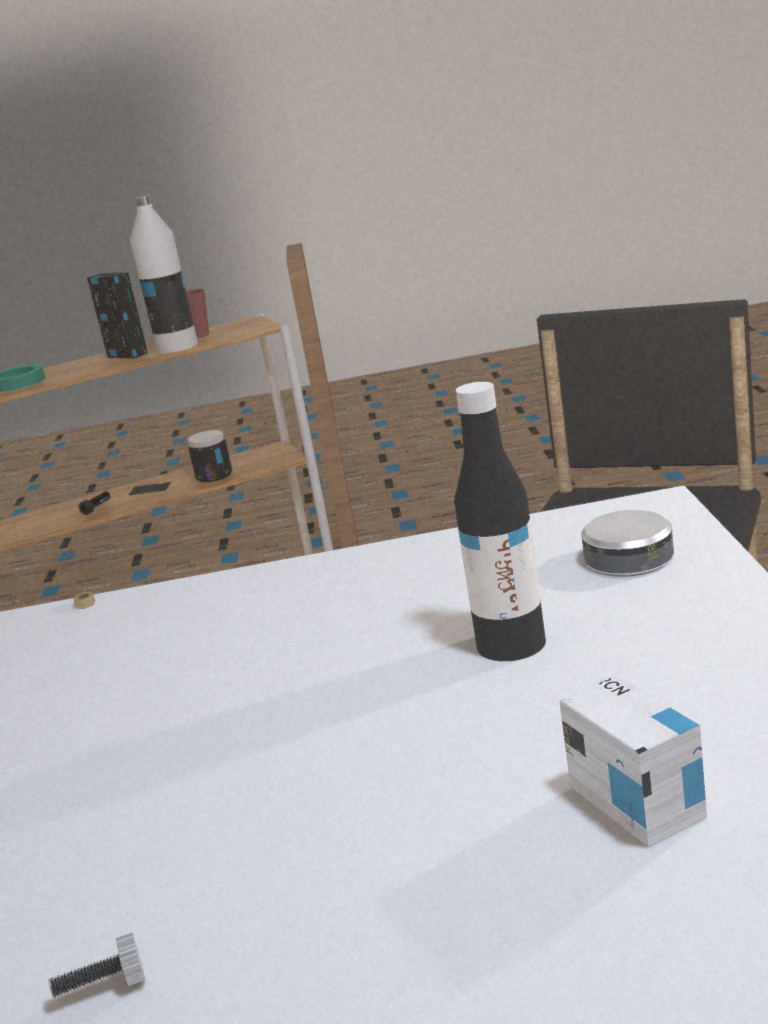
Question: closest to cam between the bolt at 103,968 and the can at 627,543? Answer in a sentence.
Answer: The bolt is closer.

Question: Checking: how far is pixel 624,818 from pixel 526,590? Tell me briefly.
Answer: Estimated: 254 mm.

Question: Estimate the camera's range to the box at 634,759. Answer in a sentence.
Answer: The camera is 719 mm from the box at 634,759.

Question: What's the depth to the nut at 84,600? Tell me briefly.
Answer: Depth: 1234 mm.

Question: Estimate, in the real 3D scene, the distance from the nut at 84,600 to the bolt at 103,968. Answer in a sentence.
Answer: They're about 589 mm apart.

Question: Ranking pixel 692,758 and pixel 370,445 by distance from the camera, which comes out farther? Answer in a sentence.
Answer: Pixel 370,445 is the more distant one.

